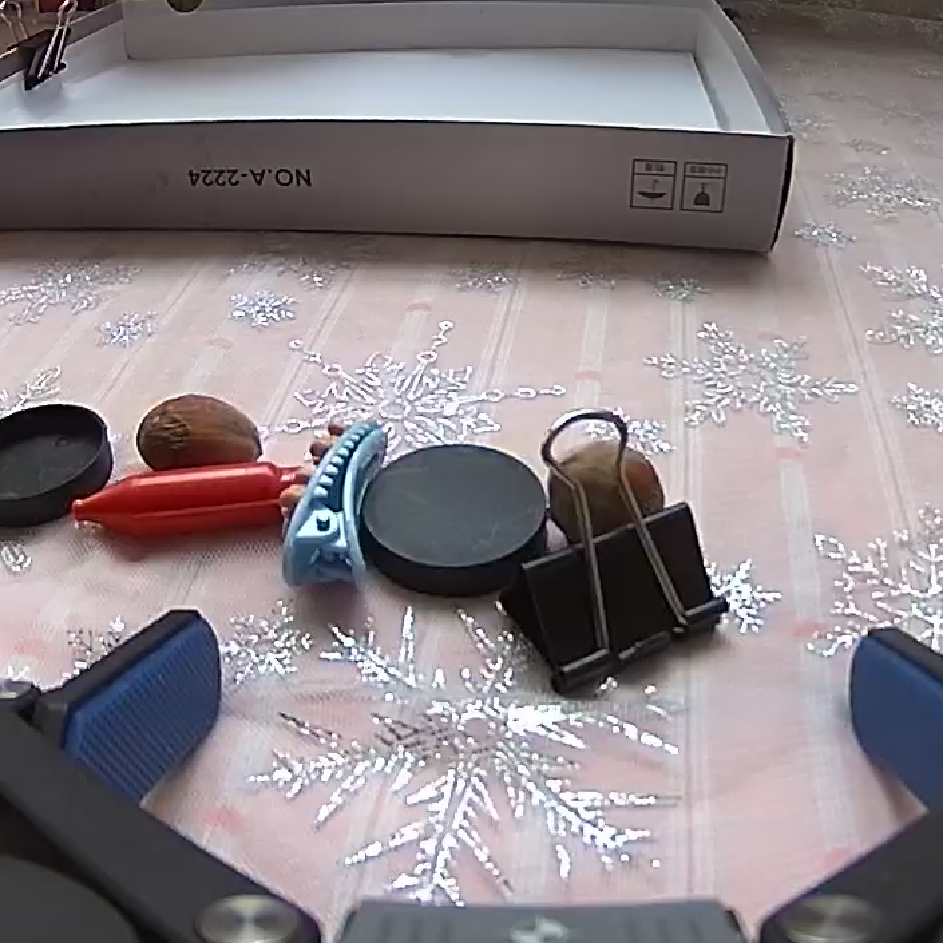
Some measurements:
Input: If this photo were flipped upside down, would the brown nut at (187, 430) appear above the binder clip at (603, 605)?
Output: no
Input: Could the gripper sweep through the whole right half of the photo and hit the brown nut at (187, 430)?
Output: no
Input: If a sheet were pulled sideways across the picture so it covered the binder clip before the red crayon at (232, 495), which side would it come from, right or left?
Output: right
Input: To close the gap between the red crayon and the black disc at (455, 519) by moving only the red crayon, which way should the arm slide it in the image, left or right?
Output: right
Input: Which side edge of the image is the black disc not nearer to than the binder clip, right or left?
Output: right
